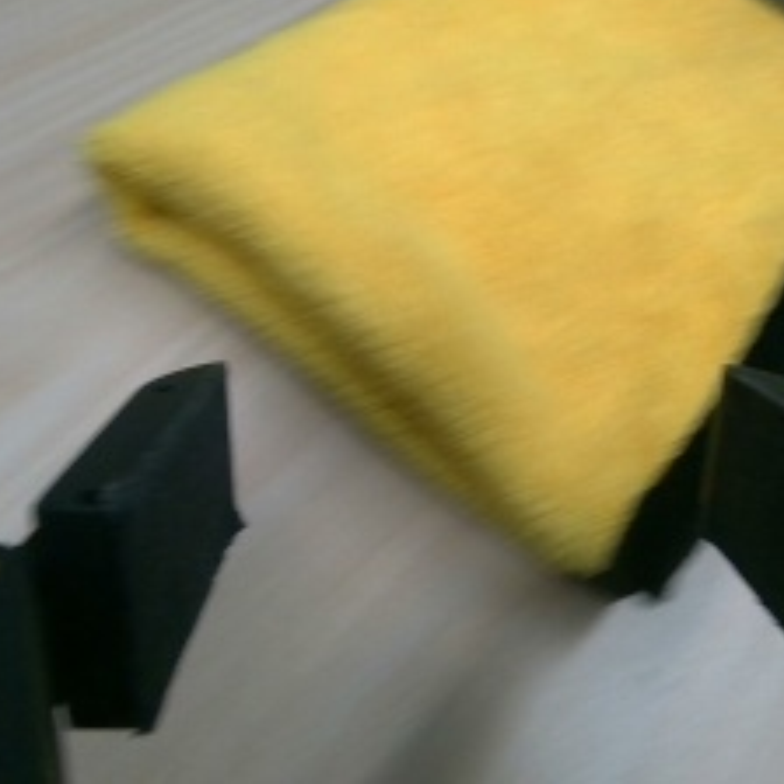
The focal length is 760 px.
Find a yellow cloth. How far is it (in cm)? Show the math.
Pixel: (495, 187)
Edge pixels: (302, 24), (750, 336)
Size in pixels = √((750 − 302)² + (336 − 24)²) = 546 px
Real size ≈ 13.9 cm
Depth = focal length × real size ÷ size in pixels = 760 × 13.9 ÷ 546 = 19.3 cm
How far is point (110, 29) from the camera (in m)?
0.216
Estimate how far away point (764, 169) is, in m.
0.204
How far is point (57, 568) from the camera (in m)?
0.068
